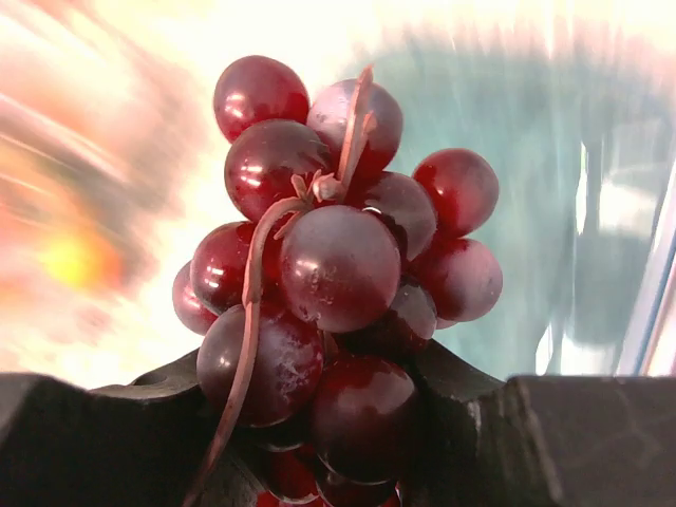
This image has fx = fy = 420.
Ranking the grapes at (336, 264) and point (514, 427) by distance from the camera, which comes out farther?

The grapes at (336, 264) is deeper.

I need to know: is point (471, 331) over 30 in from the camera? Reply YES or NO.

NO

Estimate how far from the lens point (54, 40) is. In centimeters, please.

Looks like 41.2 cm.

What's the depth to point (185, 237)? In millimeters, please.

Estimated at 403 mm.

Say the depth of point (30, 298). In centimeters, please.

It's about 46.1 cm away.

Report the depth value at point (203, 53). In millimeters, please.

The depth is 375 mm.

